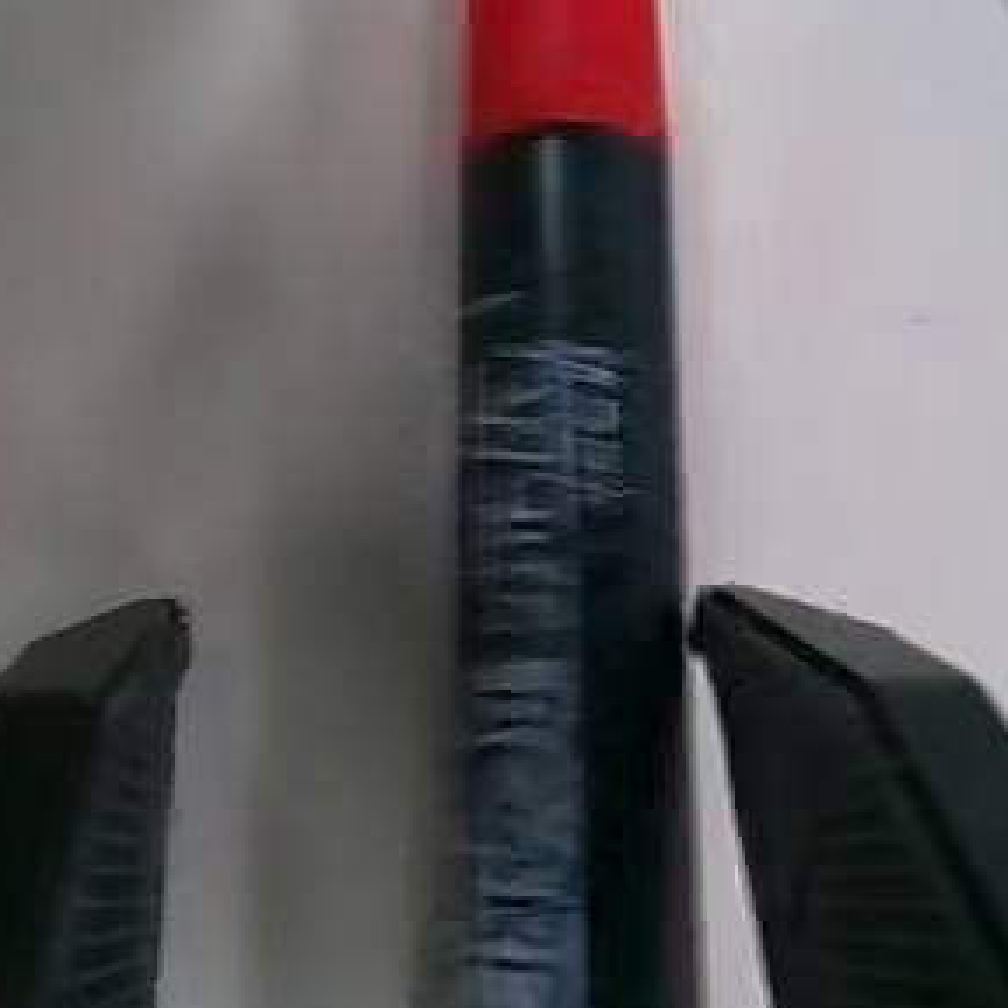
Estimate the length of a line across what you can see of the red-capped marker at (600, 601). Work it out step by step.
Physical span ≈ 1.6 cm
Endpoints: (464, 607), (681, 599)
Span in the image = √((681 − 464)² + (607 − 599)²) = 217 px
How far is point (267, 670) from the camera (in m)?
0.10
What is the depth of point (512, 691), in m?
0.10
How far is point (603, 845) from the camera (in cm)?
9.5
